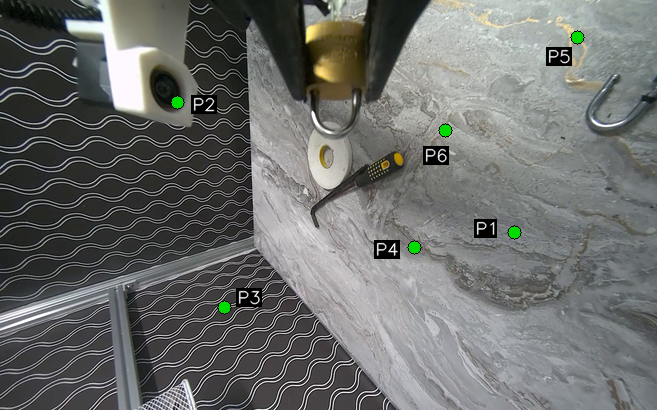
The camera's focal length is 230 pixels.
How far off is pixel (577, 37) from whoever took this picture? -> 196 mm
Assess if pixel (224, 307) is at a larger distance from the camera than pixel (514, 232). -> yes
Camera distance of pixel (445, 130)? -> 287 mm
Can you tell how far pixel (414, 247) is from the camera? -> 355 mm
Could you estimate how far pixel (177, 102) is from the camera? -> 133 mm
